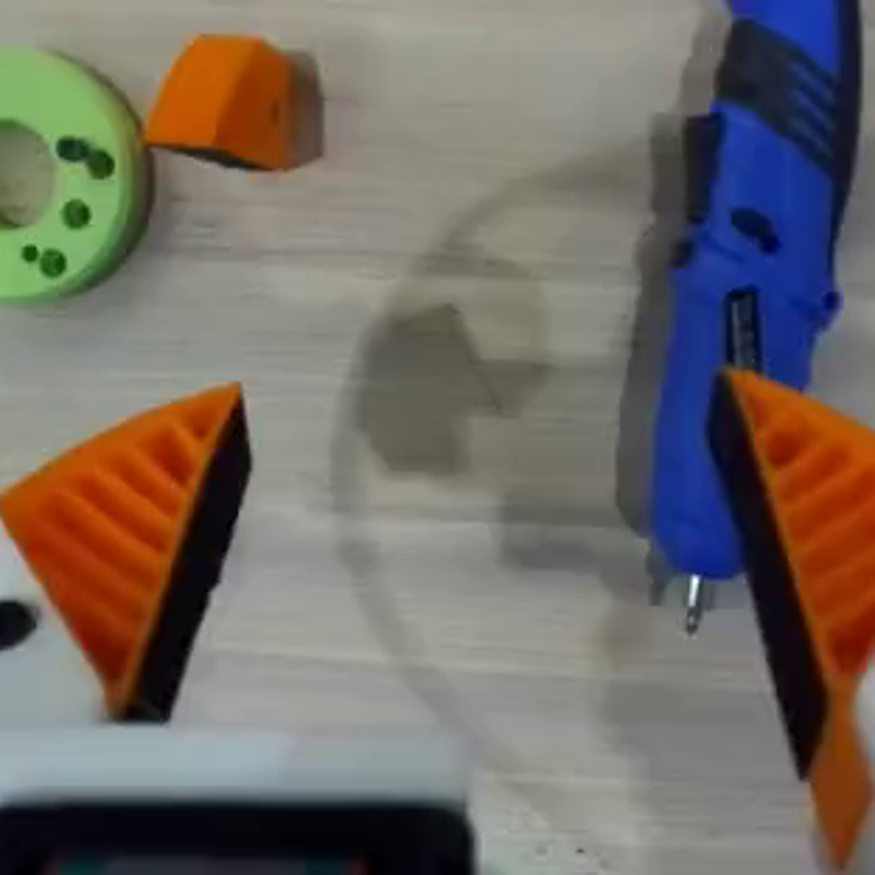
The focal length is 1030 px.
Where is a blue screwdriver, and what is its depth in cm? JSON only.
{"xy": [772, 141], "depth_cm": 31.7}
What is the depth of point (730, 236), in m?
0.32
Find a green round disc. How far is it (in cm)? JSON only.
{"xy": [1, 88], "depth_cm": 34.9}
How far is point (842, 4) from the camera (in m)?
0.31
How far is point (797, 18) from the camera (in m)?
0.31
